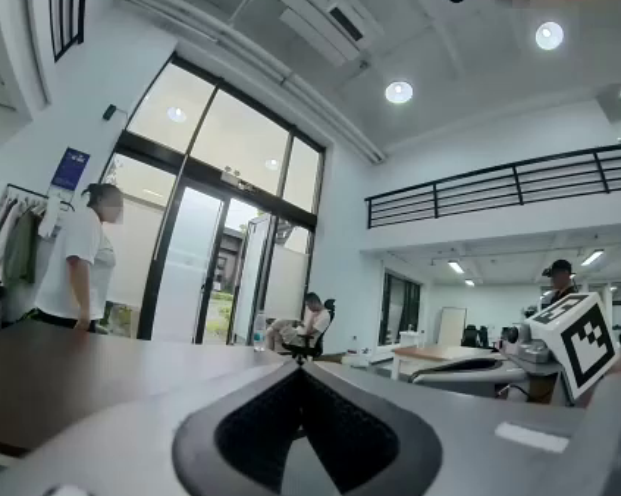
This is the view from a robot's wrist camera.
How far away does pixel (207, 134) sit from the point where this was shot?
about 294.1 cm
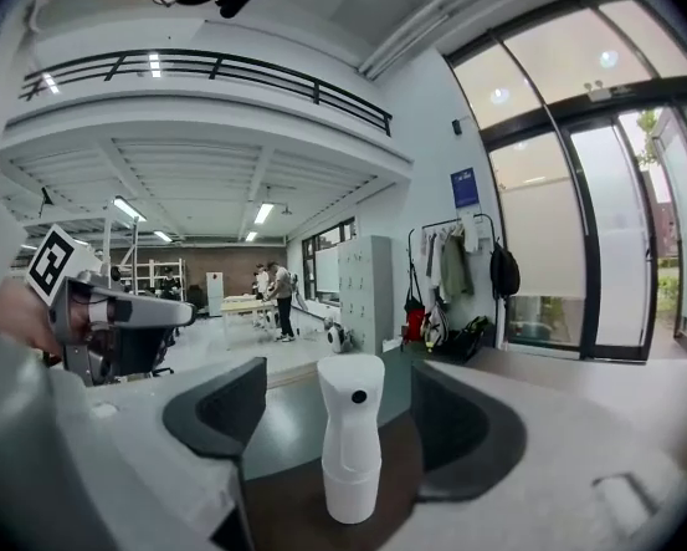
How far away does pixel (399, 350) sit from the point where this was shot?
about 222.0 cm
